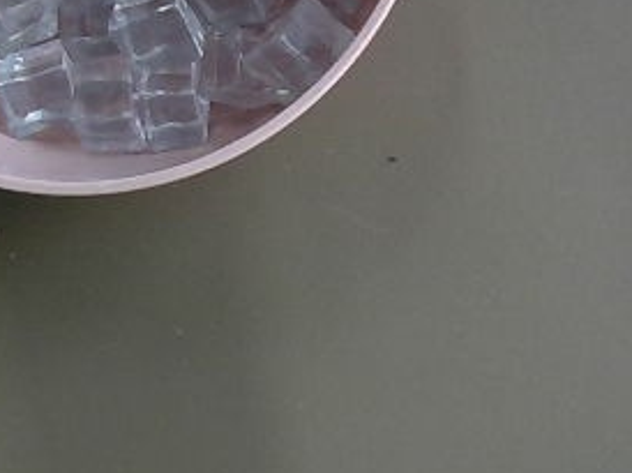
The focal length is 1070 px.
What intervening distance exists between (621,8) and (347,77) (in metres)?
0.10

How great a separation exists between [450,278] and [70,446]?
0.498ft

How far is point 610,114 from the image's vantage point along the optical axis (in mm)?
375

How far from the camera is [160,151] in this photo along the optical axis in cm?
34.2

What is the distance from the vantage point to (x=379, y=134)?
383mm

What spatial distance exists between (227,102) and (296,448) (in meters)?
0.13

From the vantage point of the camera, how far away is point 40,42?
0.34 meters

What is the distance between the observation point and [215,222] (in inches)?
15.30

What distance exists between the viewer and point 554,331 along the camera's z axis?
37.6 cm

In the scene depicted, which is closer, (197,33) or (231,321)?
(197,33)

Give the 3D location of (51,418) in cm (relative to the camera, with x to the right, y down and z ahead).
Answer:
(-9.6, 6.7, 39.5)

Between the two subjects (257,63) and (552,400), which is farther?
(552,400)

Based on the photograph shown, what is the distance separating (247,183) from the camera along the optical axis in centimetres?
38.7

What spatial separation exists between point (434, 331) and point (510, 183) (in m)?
0.06

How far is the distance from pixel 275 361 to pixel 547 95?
0.14 meters

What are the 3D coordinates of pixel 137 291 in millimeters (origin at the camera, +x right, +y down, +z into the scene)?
(-65, 20, 392)

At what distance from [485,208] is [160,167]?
0.421ft

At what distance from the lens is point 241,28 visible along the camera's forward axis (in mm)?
324

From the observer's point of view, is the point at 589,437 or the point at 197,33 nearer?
the point at 197,33

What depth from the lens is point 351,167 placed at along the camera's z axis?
1.259ft

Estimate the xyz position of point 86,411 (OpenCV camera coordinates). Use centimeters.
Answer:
(-8.4, 6.4, 39.4)
